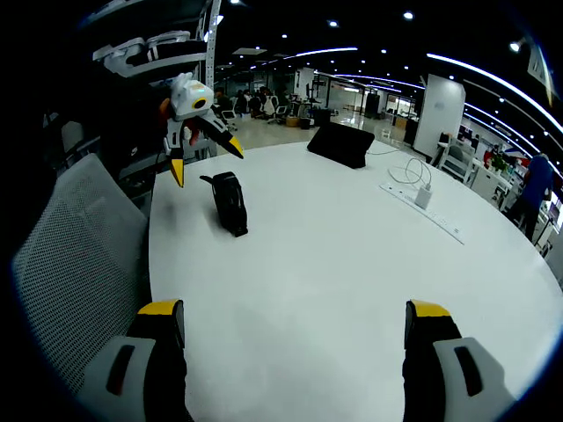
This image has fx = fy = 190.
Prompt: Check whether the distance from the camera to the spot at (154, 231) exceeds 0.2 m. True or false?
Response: true

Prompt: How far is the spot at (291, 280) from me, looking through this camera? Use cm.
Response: approx. 24.5 cm

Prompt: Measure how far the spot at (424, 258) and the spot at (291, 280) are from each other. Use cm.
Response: approx. 25.0 cm

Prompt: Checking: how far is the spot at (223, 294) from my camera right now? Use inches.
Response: approx. 8.6 in

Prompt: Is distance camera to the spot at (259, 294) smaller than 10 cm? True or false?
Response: false

